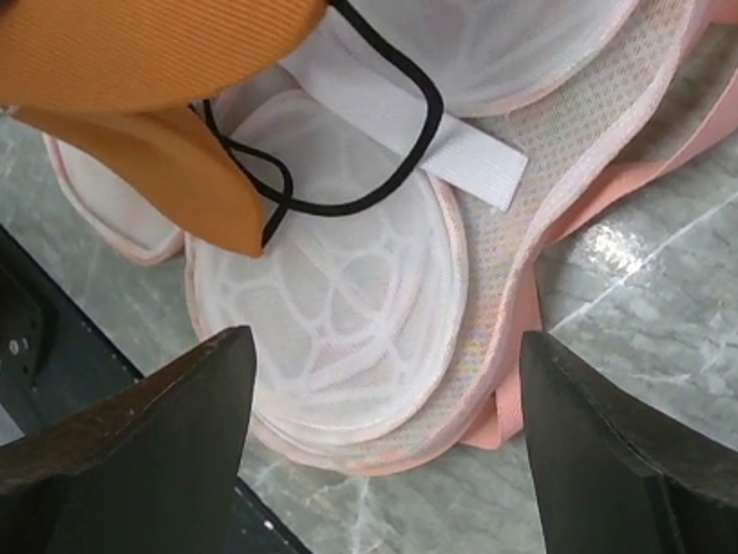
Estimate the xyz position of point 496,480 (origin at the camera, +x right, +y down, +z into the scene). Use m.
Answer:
(0.052, 0.082, 0.287)

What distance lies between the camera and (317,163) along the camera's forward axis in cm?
30.5

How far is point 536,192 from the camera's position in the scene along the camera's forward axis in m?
0.240

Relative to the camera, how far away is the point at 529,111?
233 mm

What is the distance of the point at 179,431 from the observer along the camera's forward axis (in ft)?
0.343

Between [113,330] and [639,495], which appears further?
[113,330]

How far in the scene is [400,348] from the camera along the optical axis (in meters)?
0.287

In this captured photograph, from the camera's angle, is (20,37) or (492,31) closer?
(20,37)

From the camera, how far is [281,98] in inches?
11.86

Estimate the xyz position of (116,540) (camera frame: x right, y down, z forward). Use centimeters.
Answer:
(-2.9, 3.0, 8.4)

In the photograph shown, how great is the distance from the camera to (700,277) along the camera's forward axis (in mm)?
224

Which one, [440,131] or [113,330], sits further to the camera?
[113,330]

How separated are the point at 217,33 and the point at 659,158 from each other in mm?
139

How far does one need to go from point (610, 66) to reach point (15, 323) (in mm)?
441

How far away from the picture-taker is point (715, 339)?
22.4 centimetres

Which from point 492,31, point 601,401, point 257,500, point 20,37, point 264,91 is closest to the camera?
point 601,401

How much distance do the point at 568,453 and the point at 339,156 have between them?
0.213 m

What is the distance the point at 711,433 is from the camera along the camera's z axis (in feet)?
0.754

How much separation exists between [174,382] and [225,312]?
0.237 m

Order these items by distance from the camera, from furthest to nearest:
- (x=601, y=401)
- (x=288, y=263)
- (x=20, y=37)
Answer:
(x=288, y=263) > (x=20, y=37) > (x=601, y=401)

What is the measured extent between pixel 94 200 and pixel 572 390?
0.369m

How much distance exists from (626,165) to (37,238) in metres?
0.403

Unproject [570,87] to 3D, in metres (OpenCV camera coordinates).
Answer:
(0.064, -0.060, 0.220)
